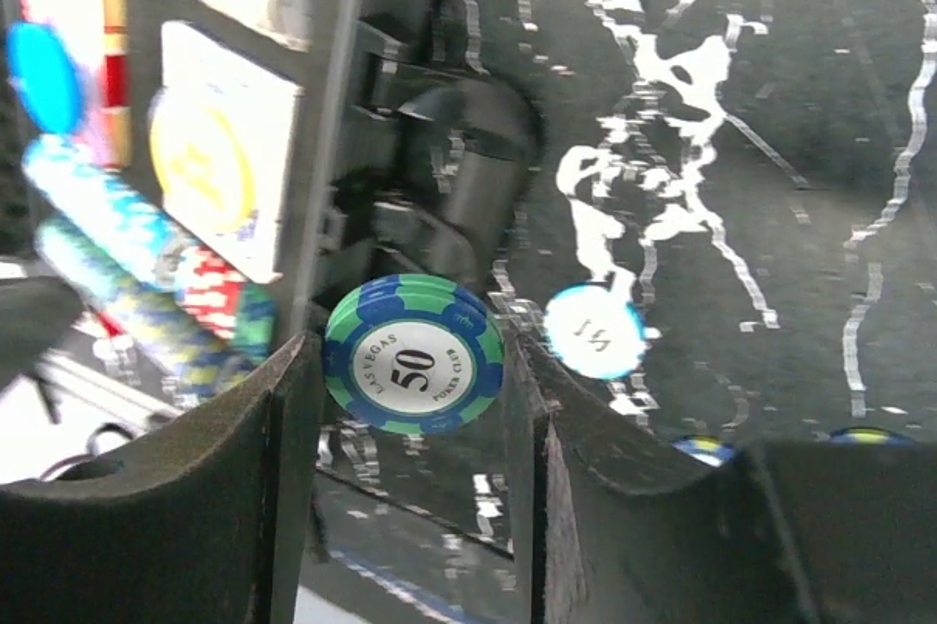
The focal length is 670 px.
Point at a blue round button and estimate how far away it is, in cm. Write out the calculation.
Location: (48, 84)
Edges: (25, 22), (67, 134)
Apparent size = √((67 − 25)² + (134 − 22)²) = 120 px
Actual size ≈ 4.9 cm
Distance = focal length × actual size / apparent size = 670 × 4.9 / 120 = 27.4 cm
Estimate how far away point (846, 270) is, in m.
0.204
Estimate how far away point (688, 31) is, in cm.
20.5
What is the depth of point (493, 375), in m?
0.147
